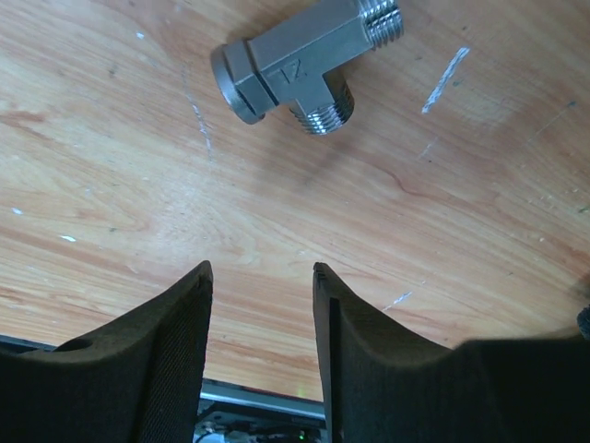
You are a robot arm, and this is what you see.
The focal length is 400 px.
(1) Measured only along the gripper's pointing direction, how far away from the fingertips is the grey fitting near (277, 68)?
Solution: 2.5 centimeters
